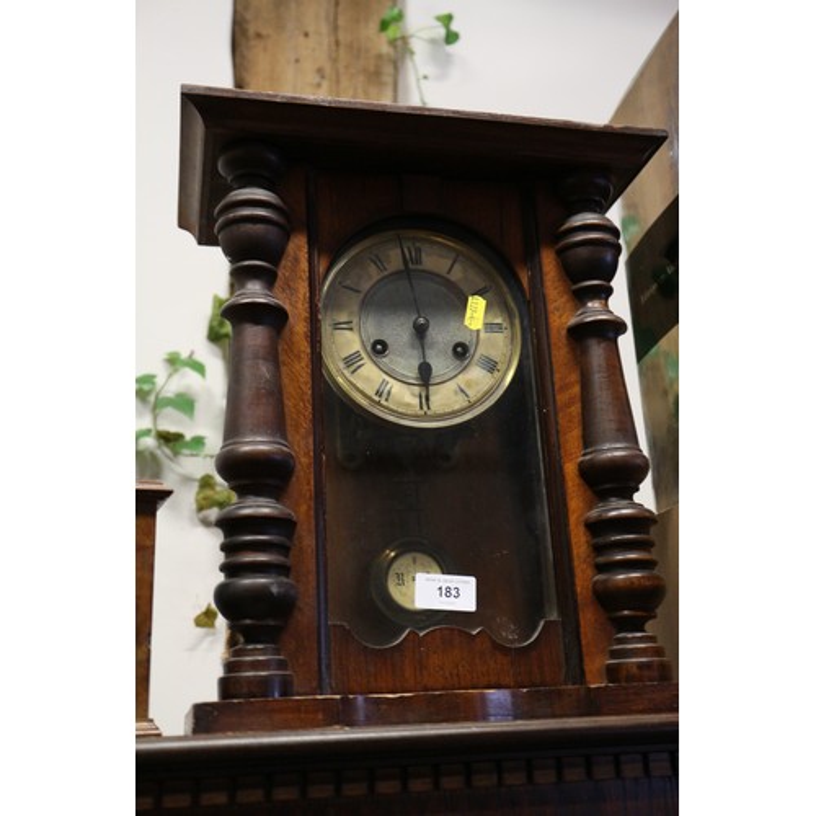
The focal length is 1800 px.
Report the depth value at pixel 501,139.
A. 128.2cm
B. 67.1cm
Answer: A
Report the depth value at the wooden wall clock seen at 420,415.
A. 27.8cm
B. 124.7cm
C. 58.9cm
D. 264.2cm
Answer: B
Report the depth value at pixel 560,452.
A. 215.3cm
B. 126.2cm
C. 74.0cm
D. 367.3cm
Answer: B
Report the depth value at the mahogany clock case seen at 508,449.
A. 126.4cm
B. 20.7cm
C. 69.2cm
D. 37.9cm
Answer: A
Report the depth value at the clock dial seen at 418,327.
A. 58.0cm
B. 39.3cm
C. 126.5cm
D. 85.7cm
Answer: C
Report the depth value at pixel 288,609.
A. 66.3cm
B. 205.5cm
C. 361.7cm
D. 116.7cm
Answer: D
